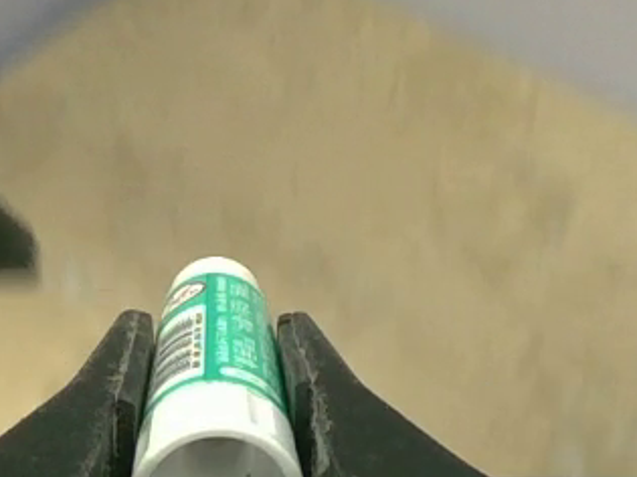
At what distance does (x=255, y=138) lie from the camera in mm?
650

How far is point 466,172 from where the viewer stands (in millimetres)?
615

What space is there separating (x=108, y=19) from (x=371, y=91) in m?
0.250

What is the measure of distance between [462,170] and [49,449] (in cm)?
53.8

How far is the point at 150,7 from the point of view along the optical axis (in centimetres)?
75.5

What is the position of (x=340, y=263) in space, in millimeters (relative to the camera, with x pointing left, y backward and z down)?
(-13, -578, 16)

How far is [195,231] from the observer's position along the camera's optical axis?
1.982ft

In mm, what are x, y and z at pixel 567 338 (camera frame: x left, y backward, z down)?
(-144, -533, 59)

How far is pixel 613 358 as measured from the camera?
52.4cm

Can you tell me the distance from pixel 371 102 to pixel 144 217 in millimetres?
189

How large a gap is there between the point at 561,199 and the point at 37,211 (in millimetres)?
365

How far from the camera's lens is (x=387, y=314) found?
0.553 metres

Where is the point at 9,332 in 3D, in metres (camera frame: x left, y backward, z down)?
(0.207, -0.566, 0.063)

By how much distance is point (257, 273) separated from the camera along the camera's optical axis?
58.0 centimetres

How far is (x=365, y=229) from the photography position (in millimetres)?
593

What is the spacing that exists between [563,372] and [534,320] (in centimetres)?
3.7

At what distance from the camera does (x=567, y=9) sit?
0.620 meters

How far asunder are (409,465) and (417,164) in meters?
0.535
